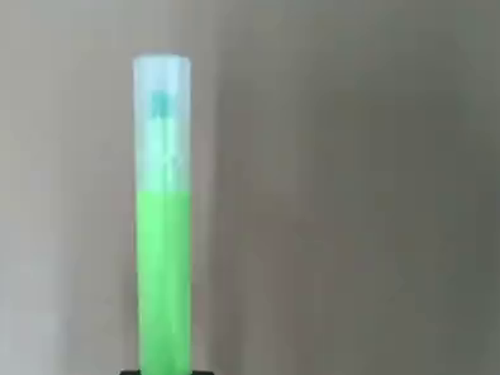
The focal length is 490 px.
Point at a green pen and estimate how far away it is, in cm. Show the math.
Position in the image: (160, 74)
Edge pixels: (138, 277), (189, 277)
Span in pixels = 189 - 138 = 51 px
Physical span ≈ 1.4 cm
Distance from the camera = focal length * physical span / span in pixels = 490 * 1.4 / 51 = 13.5 cm
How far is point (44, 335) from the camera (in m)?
0.243
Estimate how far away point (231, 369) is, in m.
0.244
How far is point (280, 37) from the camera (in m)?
0.236
